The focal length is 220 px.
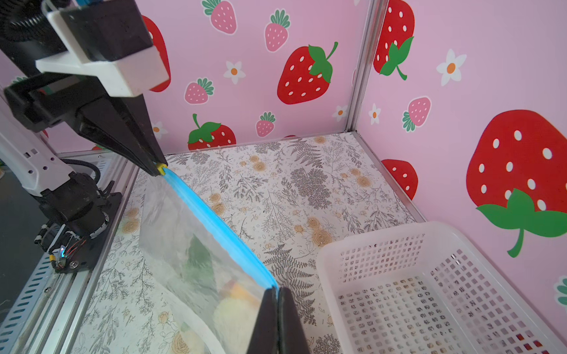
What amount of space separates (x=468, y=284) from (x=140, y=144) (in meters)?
0.514

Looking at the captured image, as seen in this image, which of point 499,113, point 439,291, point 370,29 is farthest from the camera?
point 370,29

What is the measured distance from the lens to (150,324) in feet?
1.254

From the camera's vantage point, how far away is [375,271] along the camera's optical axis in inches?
16.69

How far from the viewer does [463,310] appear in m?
0.380

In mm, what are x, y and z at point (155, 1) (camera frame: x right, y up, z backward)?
(-306, 393, -517)

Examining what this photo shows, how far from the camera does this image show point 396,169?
649 mm

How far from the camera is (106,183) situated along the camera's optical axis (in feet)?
2.017

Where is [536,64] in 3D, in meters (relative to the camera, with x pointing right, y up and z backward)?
(0.369, 0.154, -0.329)

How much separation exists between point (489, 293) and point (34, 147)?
30.16 inches

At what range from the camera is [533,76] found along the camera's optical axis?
0.334 metres

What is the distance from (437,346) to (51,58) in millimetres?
573

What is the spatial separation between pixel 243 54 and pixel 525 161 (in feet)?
2.113

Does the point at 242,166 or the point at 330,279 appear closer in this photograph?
the point at 330,279

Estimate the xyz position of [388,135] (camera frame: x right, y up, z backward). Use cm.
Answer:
(31.4, 11.5, -66.7)

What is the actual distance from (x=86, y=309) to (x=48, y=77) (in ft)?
1.415

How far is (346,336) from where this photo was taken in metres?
0.287

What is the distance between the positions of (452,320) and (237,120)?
28.10 inches

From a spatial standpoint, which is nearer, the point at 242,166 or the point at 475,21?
the point at 475,21

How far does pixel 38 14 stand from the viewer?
15.4 cm

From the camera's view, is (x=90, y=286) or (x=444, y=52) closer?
(x=90, y=286)

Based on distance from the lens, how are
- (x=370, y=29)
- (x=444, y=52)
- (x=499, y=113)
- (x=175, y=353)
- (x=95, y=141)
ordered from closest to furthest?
(x=95, y=141) < (x=175, y=353) < (x=499, y=113) < (x=444, y=52) < (x=370, y=29)

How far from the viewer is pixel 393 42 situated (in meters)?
0.600
